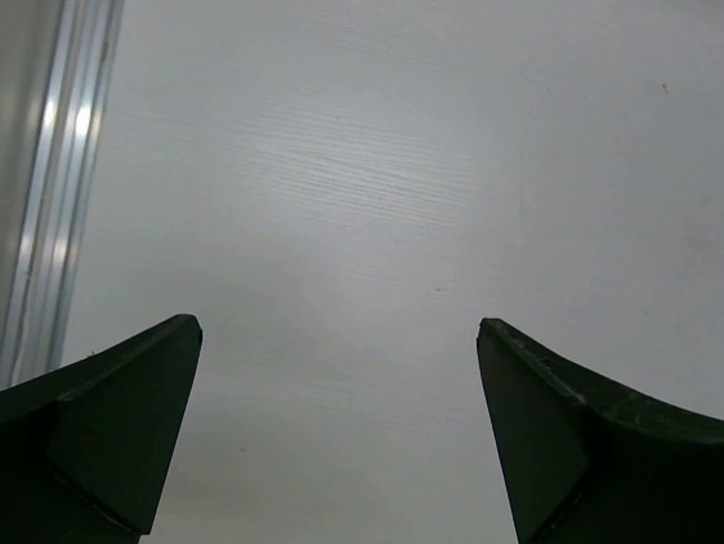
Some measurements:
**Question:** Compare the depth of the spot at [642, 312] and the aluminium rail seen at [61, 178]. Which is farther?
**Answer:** I think the spot at [642, 312].

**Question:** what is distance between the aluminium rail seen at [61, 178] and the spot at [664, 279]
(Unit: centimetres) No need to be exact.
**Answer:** I get 55 cm.

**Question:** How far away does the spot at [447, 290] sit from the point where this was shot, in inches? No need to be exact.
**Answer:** I'd estimate 18 in.

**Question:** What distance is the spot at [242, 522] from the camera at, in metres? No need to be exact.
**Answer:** It's roughly 0.42 m from the lens.

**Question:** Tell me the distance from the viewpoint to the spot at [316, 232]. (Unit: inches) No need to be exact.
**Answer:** 17 in or so.

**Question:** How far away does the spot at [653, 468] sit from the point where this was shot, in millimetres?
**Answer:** Its depth is about 62 mm.

